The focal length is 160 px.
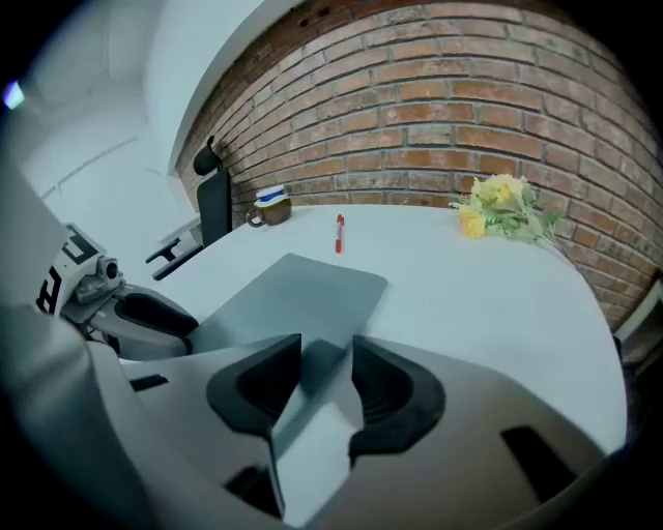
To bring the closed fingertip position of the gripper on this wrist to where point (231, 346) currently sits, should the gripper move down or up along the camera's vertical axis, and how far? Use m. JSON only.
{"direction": "down", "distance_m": 0.036}

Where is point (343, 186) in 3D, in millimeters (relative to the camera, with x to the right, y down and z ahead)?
(52, -250, 505)

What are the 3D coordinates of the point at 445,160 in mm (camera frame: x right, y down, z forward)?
(295, -249, 299)

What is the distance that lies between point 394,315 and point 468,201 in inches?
10.40

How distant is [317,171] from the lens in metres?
0.521

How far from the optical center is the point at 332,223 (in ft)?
1.081

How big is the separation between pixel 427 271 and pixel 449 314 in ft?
0.193

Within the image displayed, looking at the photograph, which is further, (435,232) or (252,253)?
(252,253)

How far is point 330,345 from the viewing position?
0.392ft

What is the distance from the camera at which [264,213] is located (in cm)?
37.2

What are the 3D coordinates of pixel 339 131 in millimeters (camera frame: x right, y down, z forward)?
(34, -390, 398)

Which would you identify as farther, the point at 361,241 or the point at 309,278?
the point at 361,241

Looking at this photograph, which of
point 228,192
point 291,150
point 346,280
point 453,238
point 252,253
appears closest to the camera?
point 346,280

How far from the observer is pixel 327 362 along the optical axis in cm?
10.8

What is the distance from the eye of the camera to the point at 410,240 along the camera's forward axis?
0.716ft

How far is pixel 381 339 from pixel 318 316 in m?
0.061

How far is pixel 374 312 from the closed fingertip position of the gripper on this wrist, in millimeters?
60

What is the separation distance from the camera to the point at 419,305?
13.2cm

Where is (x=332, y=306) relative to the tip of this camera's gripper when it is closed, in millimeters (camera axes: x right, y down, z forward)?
(11, -7, 43)

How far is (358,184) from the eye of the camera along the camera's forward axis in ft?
1.548

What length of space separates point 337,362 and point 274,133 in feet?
2.443

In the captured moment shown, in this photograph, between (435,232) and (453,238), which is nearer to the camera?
(453,238)

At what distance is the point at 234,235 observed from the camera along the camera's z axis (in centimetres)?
41.9

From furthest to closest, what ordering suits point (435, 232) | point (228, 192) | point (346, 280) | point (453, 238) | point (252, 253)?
point (228, 192), point (252, 253), point (435, 232), point (453, 238), point (346, 280)

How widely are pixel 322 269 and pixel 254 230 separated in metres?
0.308

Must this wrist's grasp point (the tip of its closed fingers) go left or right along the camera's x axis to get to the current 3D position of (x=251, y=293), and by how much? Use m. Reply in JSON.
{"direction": "left", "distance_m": 0.089}

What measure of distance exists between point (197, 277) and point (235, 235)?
18.3 centimetres
